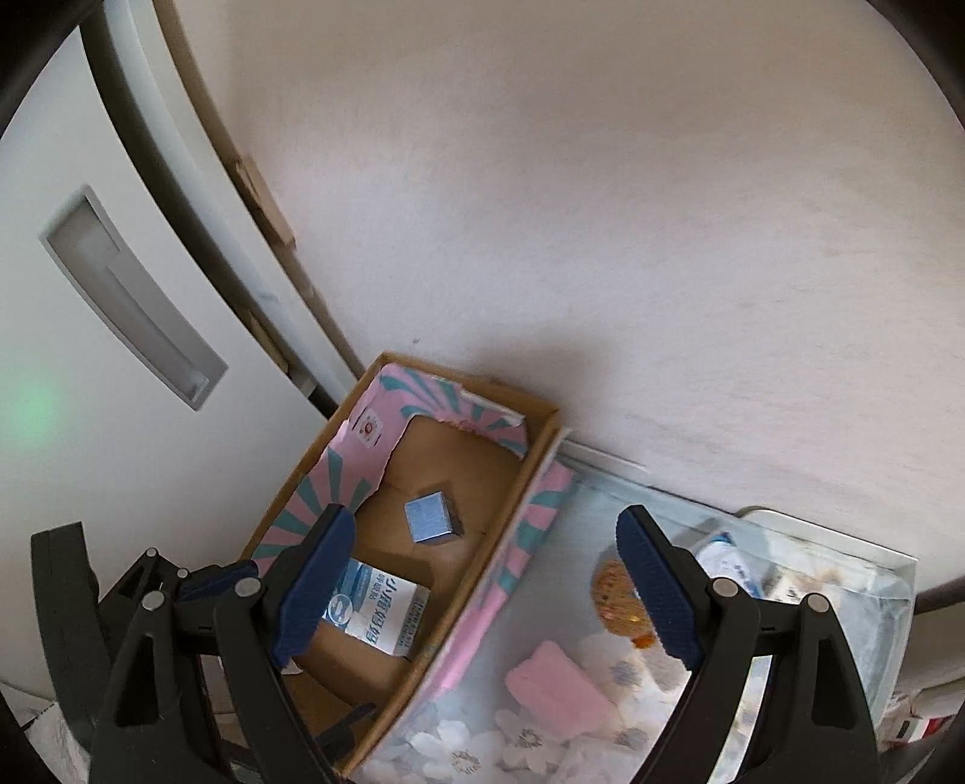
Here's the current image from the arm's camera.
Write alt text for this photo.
A gripper with dark blue fingertips above an open cardboard box and a flower-patterned surface with small objects on it.
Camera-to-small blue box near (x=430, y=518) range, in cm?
29.8 cm
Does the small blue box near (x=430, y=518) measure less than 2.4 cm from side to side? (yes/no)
no
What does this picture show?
A gripper's two fingers reach over an open box holding a small blue cube and a white and blue packet, beside a floral surface with a pink object and a brown one, next to a pale wall and a white door.
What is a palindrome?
A palindrome is a word or phrase that reads the same forwards and backwards, such as "level".
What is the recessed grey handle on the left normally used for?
Pulling a door open
